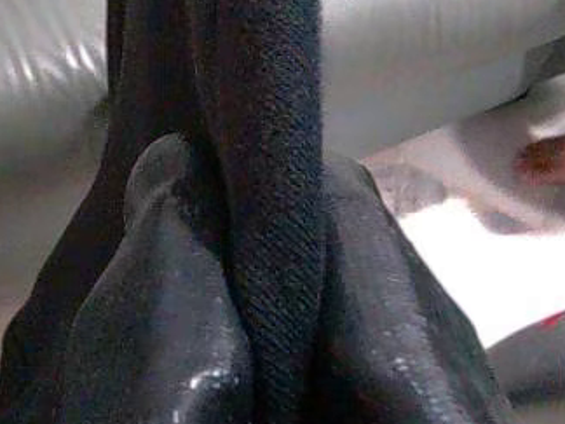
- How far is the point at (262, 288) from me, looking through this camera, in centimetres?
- 6.2 cm.
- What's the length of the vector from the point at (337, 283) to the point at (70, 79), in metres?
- 0.679 m.
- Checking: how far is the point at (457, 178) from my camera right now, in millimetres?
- 1254 mm.
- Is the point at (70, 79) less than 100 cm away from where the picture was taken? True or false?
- True.
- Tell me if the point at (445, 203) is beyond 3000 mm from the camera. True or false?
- False.
